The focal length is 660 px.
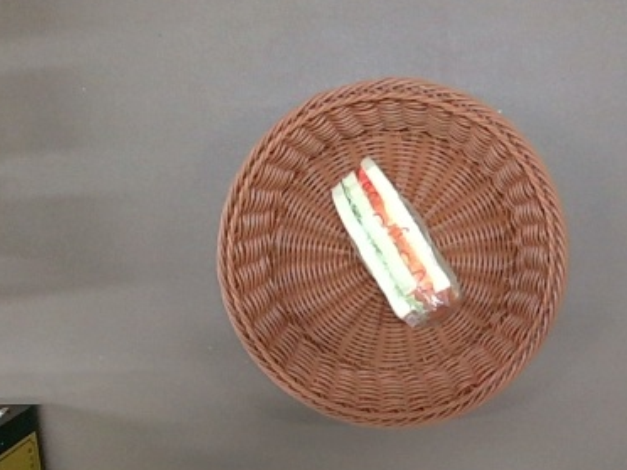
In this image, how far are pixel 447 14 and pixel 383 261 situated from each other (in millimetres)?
235

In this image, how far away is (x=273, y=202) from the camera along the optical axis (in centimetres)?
58.9

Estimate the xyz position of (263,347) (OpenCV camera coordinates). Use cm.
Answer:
(-4.2, 9.8, 56.9)

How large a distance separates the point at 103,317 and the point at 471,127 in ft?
1.240

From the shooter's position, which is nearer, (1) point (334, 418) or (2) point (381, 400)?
(2) point (381, 400)

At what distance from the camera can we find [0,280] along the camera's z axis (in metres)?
0.645

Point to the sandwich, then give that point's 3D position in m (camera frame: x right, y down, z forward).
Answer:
(393, 241), at (0.062, 0.006, 0.501)

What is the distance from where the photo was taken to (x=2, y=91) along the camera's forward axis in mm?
630

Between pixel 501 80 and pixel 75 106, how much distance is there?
0.377m

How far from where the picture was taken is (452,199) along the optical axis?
575 millimetres

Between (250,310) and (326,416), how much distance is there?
136 millimetres

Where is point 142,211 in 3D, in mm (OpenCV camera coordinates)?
(-153, -19, 624)

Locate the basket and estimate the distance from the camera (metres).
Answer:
[263, 283], 0.592 metres

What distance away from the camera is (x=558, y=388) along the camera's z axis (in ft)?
1.936

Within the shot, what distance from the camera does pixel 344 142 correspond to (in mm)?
584

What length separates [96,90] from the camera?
0.621 metres

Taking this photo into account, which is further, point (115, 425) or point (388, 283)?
point (115, 425)

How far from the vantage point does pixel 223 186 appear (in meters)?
0.614

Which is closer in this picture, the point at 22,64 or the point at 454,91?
the point at 454,91
